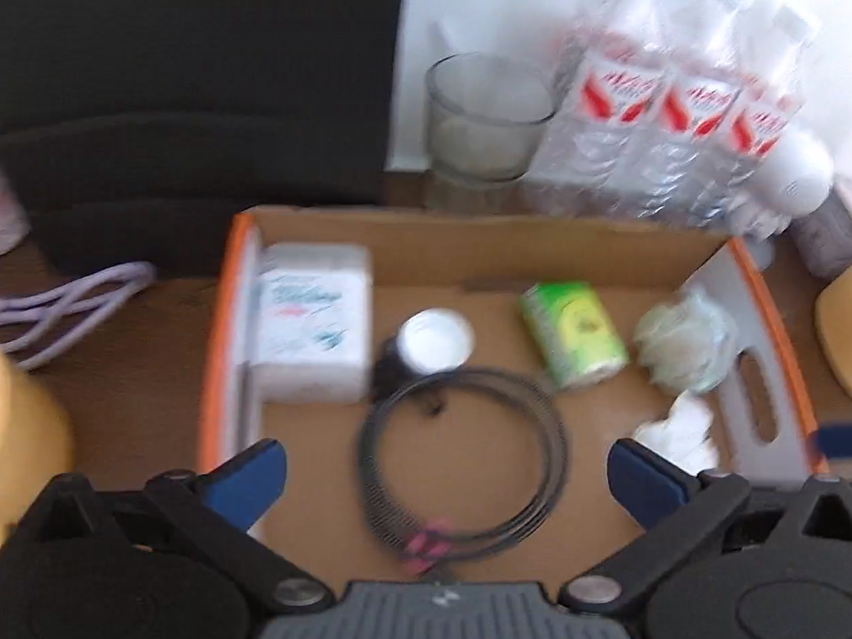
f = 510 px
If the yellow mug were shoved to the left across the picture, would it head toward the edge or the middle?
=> the edge
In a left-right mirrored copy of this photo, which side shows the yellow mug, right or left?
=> right
